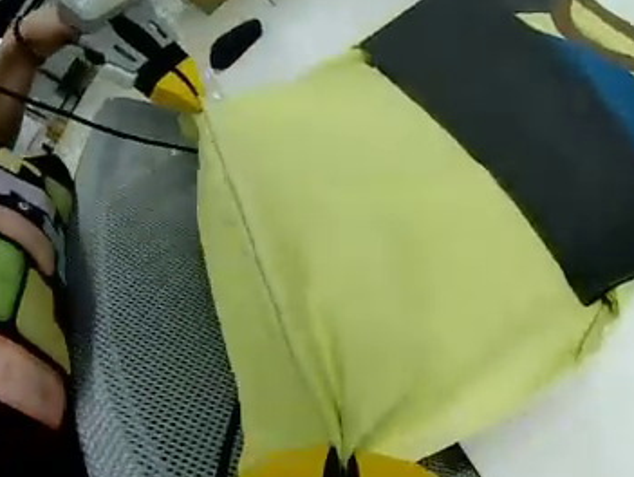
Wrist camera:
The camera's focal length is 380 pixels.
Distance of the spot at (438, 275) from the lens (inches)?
7.7 inches

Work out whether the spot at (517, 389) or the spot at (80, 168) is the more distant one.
The spot at (80, 168)

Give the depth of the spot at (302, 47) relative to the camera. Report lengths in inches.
16.7 inches

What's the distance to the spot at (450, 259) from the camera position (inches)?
8.0 inches

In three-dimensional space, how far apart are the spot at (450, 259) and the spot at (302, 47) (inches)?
13.5 inches

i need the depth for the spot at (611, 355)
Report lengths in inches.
5.8 inches

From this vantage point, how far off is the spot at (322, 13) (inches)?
17.3 inches

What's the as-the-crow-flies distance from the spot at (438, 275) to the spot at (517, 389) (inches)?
2.9 inches

